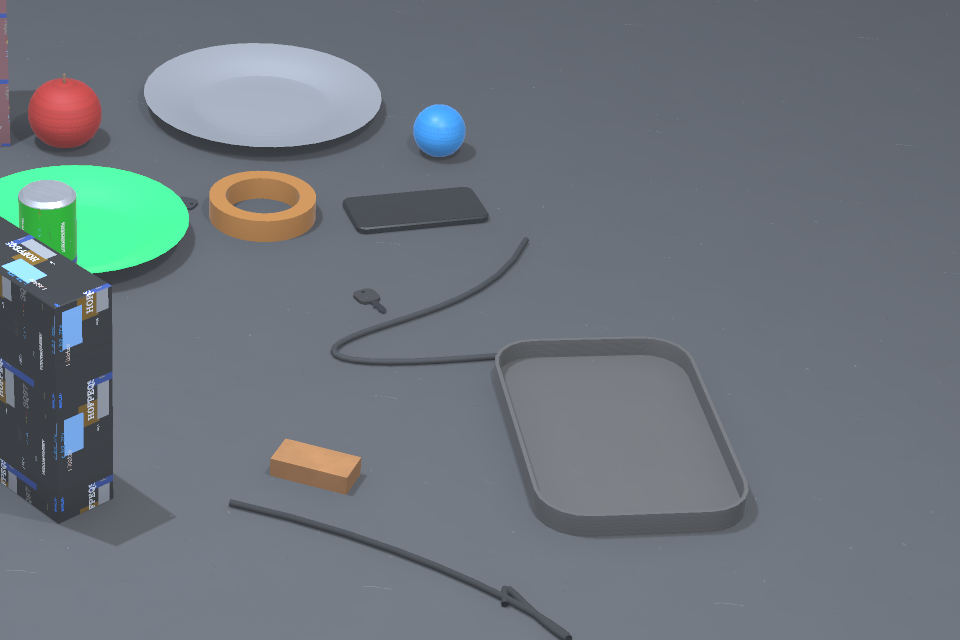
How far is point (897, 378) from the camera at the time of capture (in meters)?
2.390

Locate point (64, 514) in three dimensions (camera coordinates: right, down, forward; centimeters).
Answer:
(-34.7, 16.2, 209.5)

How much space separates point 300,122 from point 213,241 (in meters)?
0.280

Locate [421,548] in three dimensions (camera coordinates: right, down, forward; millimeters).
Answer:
(-49, 191, 2102)

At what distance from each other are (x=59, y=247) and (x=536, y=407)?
1.524 ft

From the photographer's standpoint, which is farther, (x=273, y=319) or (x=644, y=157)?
(x=644, y=157)

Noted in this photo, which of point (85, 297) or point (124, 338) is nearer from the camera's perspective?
point (85, 297)

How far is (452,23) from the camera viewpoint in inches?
119.07

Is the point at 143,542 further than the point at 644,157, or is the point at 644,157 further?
the point at 644,157

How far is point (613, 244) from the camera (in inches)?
101.51

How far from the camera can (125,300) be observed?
2.414 metres

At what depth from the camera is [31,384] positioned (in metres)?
2.050

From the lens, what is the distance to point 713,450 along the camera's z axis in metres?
2.255

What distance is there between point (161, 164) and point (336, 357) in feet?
1.390

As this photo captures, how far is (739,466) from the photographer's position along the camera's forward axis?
7.226 ft

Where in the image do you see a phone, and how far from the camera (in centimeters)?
[415,210], 259.4 centimeters

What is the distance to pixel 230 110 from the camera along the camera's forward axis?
277.2 centimetres

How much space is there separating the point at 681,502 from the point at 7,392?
584 mm
